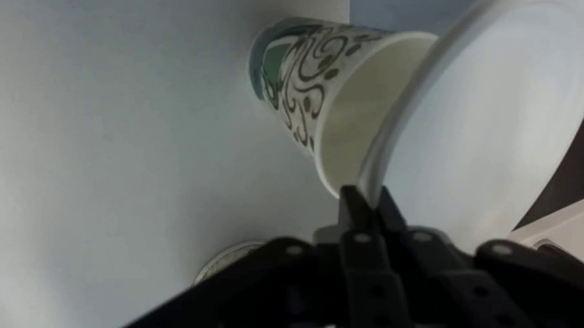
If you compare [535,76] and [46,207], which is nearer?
[535,76]

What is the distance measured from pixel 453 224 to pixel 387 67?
71 millimetres

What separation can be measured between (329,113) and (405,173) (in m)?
0.042

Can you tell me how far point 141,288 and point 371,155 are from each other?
0.833 feet

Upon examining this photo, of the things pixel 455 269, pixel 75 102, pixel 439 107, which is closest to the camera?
pixel 455 269

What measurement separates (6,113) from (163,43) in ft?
0.301

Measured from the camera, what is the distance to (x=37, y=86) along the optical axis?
251mm

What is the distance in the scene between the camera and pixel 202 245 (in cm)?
35.5

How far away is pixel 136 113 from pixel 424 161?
7.04 inches

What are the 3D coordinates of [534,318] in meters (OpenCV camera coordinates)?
(0.054, 0.035, 0.110)

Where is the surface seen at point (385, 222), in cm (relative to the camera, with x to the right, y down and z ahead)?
(2.8, 1.7, 14.3)

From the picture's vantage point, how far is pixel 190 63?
0.940ft

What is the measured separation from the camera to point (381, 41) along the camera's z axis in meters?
0.198

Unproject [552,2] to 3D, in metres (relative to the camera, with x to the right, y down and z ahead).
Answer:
(0.079, -0.049, 0.151)

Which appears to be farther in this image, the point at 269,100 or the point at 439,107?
the point at 269,100

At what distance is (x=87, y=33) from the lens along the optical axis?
0.825ft

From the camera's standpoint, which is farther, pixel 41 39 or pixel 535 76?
pixel 41 39

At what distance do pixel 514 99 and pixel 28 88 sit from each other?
232mm

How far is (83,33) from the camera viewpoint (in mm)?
251

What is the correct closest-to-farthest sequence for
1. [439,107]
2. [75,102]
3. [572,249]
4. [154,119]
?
[439,107] → [75,102] → [154,119] → [572,249]

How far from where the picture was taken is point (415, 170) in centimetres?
17.8

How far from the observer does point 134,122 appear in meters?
0.286

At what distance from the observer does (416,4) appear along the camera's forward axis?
0.347 m
